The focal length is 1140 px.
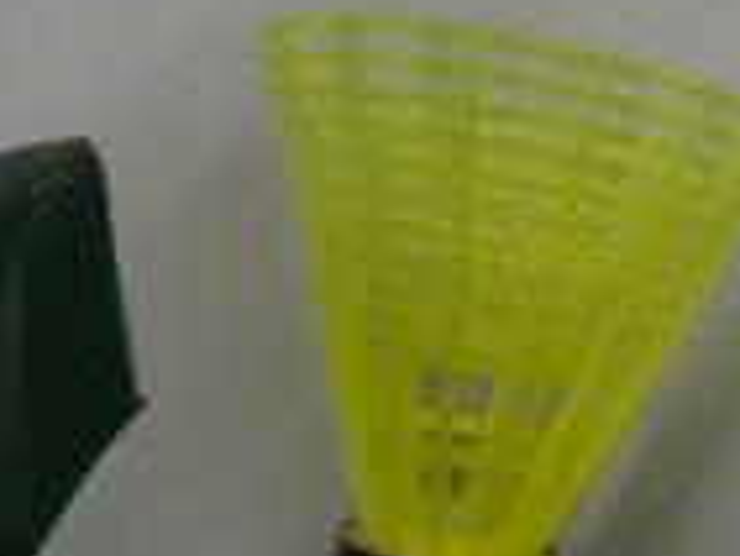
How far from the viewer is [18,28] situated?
0.597ft

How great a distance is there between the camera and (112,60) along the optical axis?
17.9 centimetres

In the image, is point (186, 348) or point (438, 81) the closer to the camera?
point (438, 81)

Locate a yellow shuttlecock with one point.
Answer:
[501,364]

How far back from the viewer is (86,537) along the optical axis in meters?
0.160

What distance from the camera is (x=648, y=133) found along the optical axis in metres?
0.112

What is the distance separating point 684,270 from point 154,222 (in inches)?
3.21

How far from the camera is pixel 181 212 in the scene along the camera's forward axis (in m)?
0.171

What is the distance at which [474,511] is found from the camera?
12.6 cm

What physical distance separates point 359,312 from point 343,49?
2.8cm

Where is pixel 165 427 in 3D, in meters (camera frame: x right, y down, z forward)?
(-0.026, 0.020, 0.162)

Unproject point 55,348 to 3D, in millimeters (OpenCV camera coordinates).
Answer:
(-22, 5, 87)

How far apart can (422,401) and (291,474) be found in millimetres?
39

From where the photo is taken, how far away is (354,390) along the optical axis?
12.8 centimetres

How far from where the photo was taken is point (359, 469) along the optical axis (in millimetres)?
131

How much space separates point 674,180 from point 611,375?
0.90 inches

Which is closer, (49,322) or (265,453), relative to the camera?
(49,322)

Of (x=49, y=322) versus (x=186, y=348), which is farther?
(x=186, y=348)
